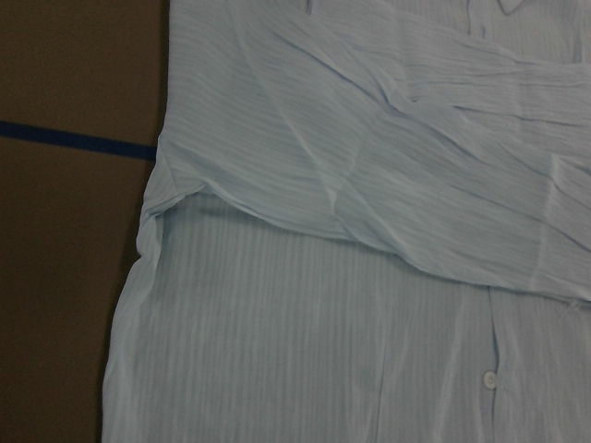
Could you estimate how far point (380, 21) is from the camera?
0.350 metres

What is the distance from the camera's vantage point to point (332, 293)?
0.957 feet

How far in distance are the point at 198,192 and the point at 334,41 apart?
0.162 metres

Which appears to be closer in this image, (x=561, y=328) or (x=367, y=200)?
(x=367, y=200)

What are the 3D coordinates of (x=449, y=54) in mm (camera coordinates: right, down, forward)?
(130, -144, 364)

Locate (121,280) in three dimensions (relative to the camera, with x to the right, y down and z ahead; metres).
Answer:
(-0.103, 0.033, 0.254)

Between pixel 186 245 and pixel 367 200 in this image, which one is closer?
pixel 186 245

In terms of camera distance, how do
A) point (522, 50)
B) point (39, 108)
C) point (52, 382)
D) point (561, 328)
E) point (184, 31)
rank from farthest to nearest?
point (522, 50), point (561, 328), point (184, 31), point (39, 108), point (52, 382)

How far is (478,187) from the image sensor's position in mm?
345

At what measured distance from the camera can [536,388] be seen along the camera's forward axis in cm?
32.4

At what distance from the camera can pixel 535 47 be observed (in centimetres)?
40.0

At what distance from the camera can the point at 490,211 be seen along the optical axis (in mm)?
343

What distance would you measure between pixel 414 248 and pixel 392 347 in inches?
2.84

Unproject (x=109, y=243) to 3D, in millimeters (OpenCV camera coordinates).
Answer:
(-111, 11, 256)

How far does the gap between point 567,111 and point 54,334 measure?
445 mm

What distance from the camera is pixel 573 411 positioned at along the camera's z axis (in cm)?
32.9

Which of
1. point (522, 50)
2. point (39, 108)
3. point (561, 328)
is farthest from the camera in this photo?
point (522, 50)

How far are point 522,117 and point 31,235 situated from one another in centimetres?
38.5

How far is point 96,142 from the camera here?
266mm

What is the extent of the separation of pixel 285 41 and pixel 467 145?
166 millimetres

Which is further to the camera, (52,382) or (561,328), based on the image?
(561,328)

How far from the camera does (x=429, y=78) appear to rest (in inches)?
13.87

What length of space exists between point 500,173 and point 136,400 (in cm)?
31.6
